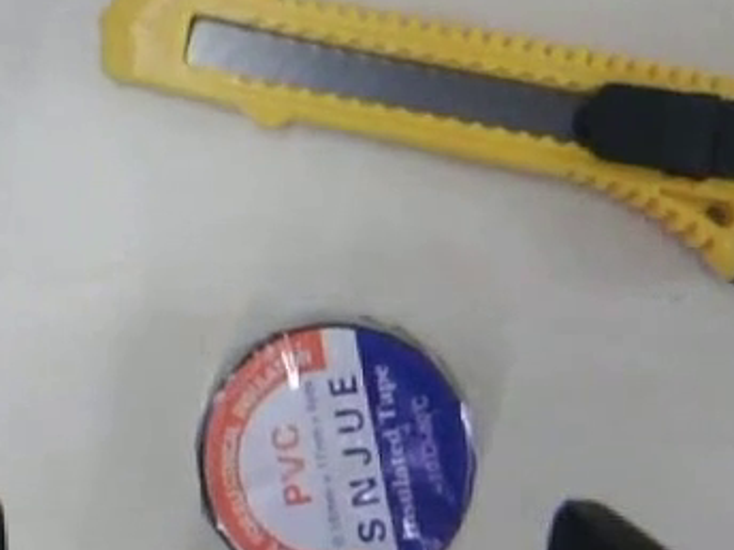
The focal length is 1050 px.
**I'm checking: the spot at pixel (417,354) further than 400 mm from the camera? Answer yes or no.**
no

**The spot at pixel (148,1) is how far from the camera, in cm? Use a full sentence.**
The spot at pixel (148,1) lies at roughly 20.2 cm from the camera.

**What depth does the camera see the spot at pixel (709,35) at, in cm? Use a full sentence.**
The distance between the lens and the spot at pixel (709,35) is 21.9 cm.

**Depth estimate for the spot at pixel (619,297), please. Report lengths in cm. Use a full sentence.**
Measured from the camera, the spot at pixel (619,297) is 21.9 cm away.

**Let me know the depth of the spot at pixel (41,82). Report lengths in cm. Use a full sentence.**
In this image, the depth of the spot at pixel (41,82) is roughly 20.7 cm.

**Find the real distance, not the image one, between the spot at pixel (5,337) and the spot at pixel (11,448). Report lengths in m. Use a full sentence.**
Between the spot at pixel (5,337) and the spot at pixel (11,448), the distance is 0.023 m.

